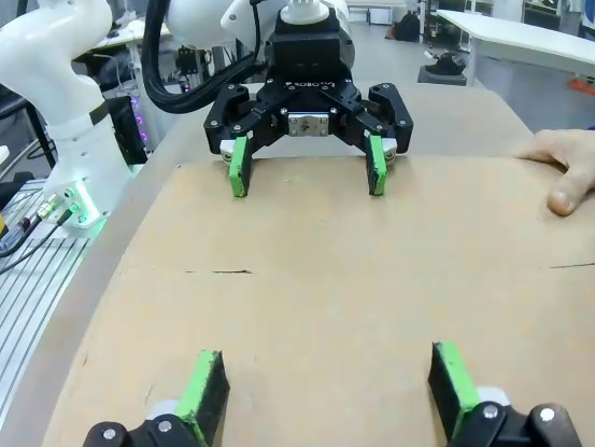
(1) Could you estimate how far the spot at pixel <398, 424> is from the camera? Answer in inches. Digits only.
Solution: 5.0
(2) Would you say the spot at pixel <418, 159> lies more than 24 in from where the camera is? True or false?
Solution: False
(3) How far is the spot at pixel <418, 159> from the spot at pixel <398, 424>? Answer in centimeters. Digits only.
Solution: 21.1
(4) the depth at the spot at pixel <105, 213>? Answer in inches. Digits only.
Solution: 25.1
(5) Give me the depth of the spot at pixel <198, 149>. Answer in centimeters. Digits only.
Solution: 54.1
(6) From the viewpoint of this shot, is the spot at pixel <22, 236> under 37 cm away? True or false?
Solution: False
